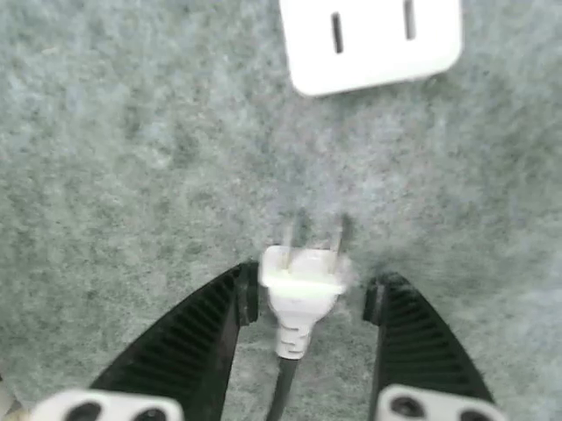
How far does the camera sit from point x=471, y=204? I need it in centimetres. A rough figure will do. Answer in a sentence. Judging by eye, point x=471, y=204 is 12 centimeters from the camera.
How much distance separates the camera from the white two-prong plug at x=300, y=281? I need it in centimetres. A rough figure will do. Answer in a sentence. The image puts the white two-prong plug at x=300, y=281 at a depth of 12 centimeters.
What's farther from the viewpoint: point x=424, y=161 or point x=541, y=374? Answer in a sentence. Checking point x=424, y=161 against point x=541, y=374, the farther from the camera turns out to be point x=541, y=374.
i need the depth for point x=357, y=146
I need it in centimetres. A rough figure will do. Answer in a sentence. The camera is separated from point x=357, y=146 by 12 centimeters.
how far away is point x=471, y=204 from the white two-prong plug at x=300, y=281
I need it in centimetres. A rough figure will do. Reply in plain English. Straight-line distance, the white two-prong plug at x=300, y=281 to point x=471, y=204: 6 centimeters.
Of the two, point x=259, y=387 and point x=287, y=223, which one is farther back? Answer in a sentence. Comparing how far point x=259, y=387 and point x=287, y=223 are from the camera, the farther is point x=259, y=387.
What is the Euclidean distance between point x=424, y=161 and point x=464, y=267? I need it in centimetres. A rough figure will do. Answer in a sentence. Point x=424, y=161 and point x=464, y=267 are 4 centimeters apart.
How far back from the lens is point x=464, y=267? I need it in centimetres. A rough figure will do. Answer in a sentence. Looking through the camera, point x=464, y=267 is about 13 centimeters away.
